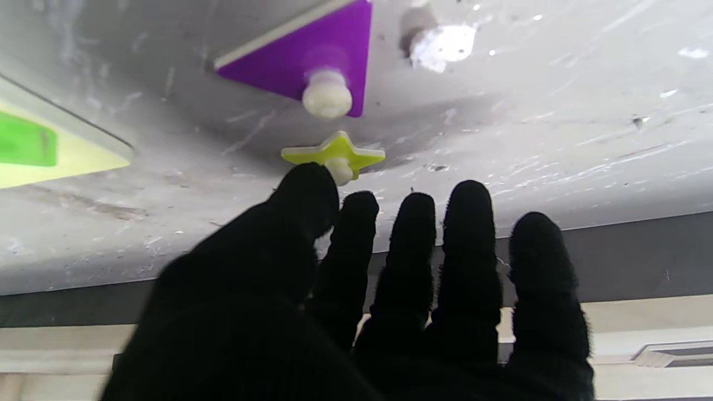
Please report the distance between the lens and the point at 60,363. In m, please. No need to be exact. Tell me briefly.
In this image, the depth of the point at 60,363 is roughly 0.45 m.
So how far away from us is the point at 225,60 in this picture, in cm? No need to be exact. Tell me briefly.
The point at 225,60 has a depth from the camera of 8 cm.
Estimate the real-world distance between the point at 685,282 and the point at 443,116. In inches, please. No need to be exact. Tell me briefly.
The 3D distance between the point at 685,282 and the point at 443,116 comes to 17 in.
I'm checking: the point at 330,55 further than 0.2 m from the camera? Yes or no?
no
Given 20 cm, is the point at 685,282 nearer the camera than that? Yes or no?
no
